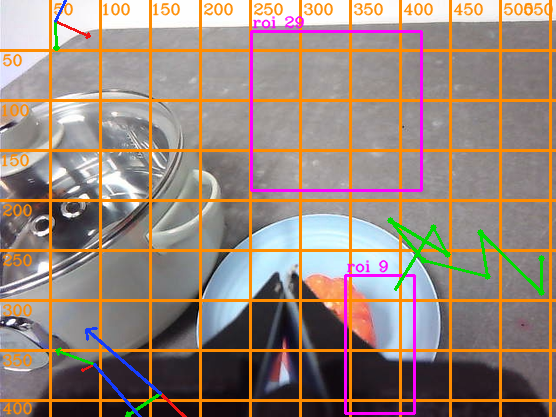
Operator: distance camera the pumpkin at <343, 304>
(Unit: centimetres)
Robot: 28.7 centimetres
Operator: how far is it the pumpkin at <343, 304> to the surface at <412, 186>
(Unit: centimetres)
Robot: 19.3 centimetres
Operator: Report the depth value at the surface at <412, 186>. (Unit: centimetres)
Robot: 42.6 centimetres
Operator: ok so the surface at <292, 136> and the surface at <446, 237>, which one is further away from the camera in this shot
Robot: the surface at <292, 136>
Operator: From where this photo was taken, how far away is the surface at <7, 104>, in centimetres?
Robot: 30.1 centimetres
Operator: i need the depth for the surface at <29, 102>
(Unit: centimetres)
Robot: 72.8 centimetres
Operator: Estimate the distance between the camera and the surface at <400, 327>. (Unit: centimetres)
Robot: 32.4 centimetres
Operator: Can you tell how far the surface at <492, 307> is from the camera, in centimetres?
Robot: 32.4 centimetres
